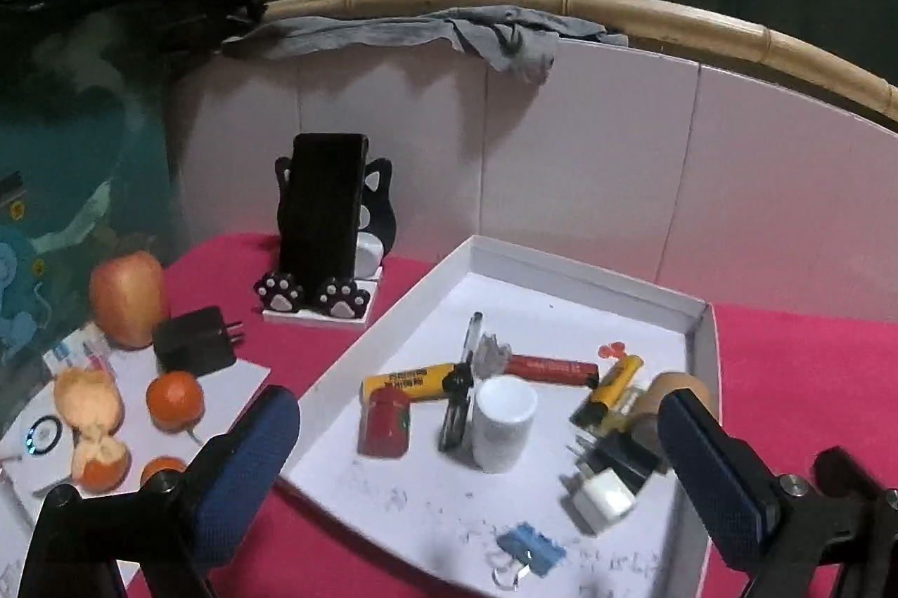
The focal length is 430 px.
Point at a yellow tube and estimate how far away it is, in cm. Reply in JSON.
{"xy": [410, 381], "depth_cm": 29.5}
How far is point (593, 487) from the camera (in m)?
0.220
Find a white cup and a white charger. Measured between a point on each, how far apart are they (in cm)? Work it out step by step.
White cup: at (503, 424), depth ≈ 22.4 cm
White charger: at (600, 501), depth ≈ 21.3 cm
Difference in the image plane ≈ 7.3 cm
Depth difference = 22.4 - 21.3 = 1.1 cm
Distance = √(difference in the image plane² + depth difference²) = √(7.3² + 1.1²) = 7.4 cm
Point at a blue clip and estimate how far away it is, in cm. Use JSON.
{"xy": [531, 550], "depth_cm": 20.1}
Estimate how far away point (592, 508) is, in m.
0.215
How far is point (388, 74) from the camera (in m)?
0.375
